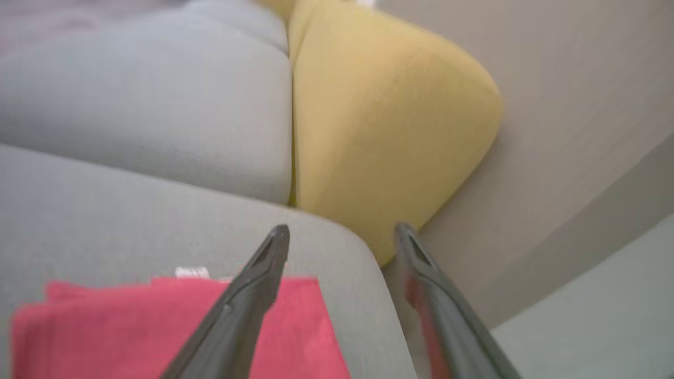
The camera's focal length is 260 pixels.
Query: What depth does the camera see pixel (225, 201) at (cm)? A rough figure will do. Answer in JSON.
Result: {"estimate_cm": 36}
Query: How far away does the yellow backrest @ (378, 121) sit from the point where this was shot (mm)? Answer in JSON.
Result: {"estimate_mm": 438}
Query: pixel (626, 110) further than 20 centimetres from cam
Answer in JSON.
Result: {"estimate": true}
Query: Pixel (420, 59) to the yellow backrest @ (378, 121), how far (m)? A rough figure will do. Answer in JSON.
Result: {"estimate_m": 0.11}
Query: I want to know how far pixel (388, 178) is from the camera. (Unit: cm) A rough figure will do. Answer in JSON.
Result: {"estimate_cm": 52}
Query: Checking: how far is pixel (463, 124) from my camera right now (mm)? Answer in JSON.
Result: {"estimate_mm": 464}
